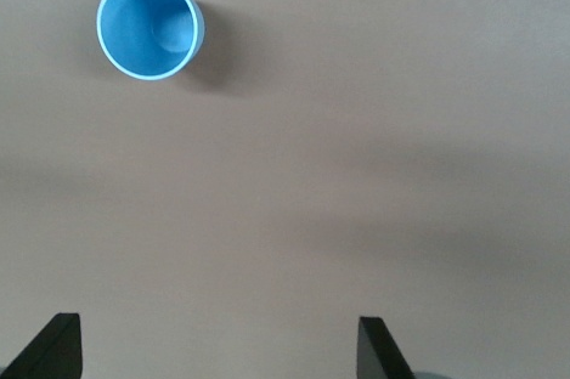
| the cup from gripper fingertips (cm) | 35.3 |
